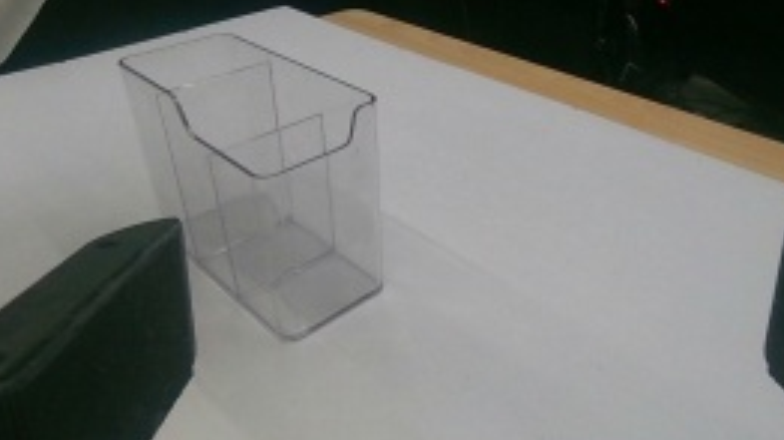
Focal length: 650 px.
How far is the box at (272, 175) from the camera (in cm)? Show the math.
True span ≈ 15.7 cm
Edges: (235, 37), (315, 329)
Apparent span = √((315 - 235)² + (329 - 37)²) = 303 px
Depth = focal length · true span / apparent span = 650 · 15.7 / 303 = 33.7 cm
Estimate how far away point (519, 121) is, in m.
0.484
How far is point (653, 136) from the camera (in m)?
0.504
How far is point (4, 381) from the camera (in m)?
0.054
